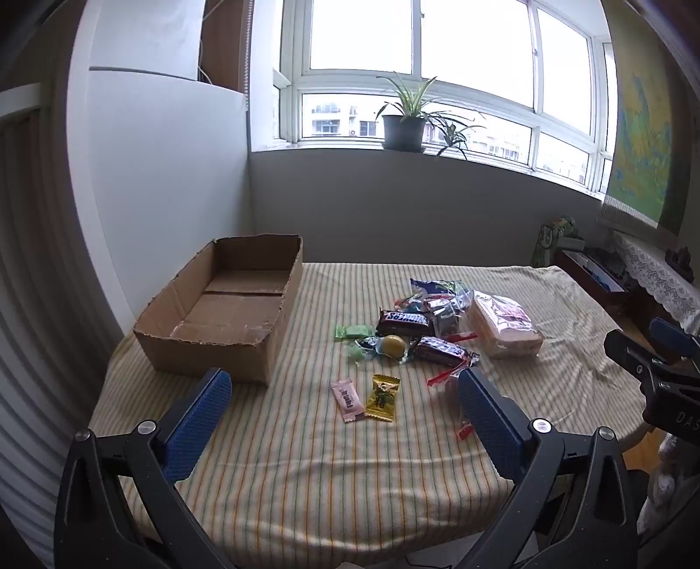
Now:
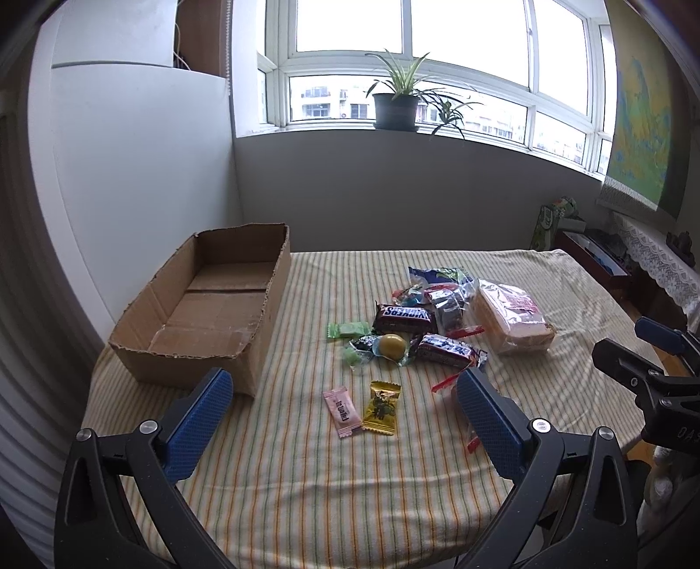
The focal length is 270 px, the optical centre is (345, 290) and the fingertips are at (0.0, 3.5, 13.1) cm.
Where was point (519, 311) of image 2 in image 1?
[510, 319]
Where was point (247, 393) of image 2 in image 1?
[262, 381]
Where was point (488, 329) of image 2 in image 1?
[480, 334]
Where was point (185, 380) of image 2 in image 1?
[204, 368]
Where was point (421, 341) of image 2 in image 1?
[420, 342]
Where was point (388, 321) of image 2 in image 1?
[390, 324]
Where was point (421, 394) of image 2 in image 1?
[418, 387]
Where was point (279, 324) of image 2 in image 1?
[292, 324]
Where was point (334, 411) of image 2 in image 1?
[339, 399]
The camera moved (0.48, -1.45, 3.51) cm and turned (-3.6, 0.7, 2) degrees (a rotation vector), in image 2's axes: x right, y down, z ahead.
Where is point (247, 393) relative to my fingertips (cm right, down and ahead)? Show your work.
Match in image 1: (262, 381)
Lens distortion: too large to triangulate
Depth by eye ~ 21.5 cm
Right of the camera ~ -8.7 cm
Down from the camera ~ 9.1 cm
Offset = (right, down, depth) - fingertips = (-8.7, 9.1, 21.5) - (0.0, 3.5, 13.1) = (-8.7, 5.6, 8.4) cm
Is that point where the fingertips would close? no
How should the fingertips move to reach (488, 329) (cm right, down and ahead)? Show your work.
Match in image 1: (480, 334)
Lens distortion: noticeable, but triangulation still works here
Without the rotation = (480, 334) rotated by (3.6, -0.7, -2) degrees = (476, 312)
Parallax in y = 312 - 329 = -17 px
Pixels from centre = 312 - 290 = 22 px
Depth = (focal length * move down - pixels from centre * move ahead) / parallax = (270 * (-1.45) - 22 * 3.51) / (-17) = (-391.5 - 77.22) / (-17) = -468.72 / (-17) = 27.6 cm
Right of the camera ~ 16.4 cm
Down from the camera ~ 4.4 cm
Offset = (right, down, depth) - fingertips = (16.4, 4.4, 27.6) - (0.0, 3.5, 13.1) = (16.4, 0.9, 14.5) cm
Is that point where the fingertips would close? no
